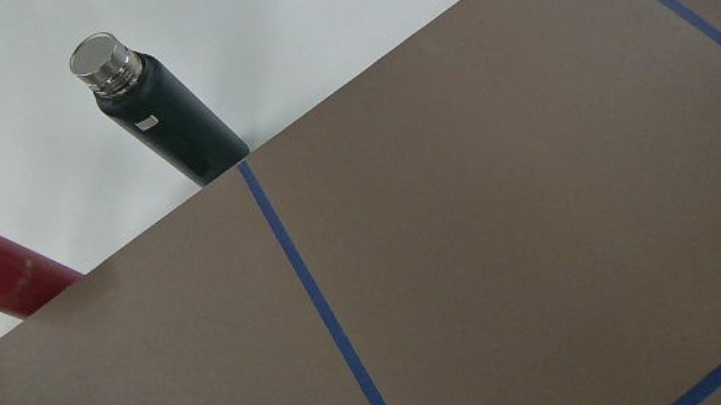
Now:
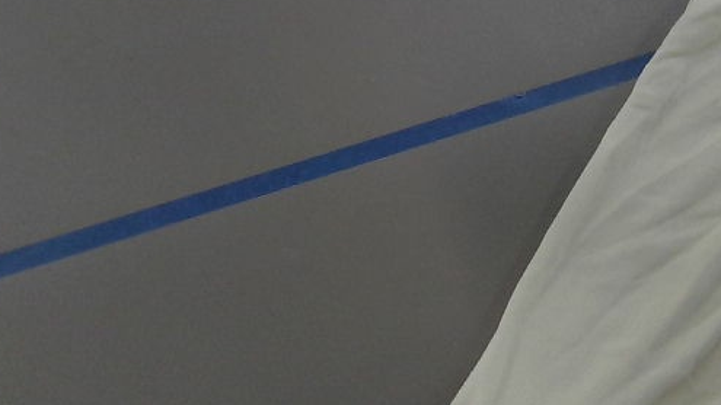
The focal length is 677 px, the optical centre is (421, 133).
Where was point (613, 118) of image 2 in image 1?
out of view
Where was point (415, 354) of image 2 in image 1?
out of view
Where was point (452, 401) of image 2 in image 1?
out of view
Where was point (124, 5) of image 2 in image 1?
[509, 332]
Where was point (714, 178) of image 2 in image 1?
out of view
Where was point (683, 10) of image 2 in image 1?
out of view
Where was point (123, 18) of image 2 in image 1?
[513, 341]
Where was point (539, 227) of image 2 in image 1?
out of view
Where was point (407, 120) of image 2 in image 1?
out of view
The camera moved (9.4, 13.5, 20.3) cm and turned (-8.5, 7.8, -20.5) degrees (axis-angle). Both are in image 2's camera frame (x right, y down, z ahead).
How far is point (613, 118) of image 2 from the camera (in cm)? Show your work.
Same point in image 1: out of view, so can't triangulate
Depth ≈ 29.7 cm
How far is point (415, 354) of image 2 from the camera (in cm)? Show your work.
Same point in image 1: out of view, so can't triangulate
Depth ≈ 25.5 cm
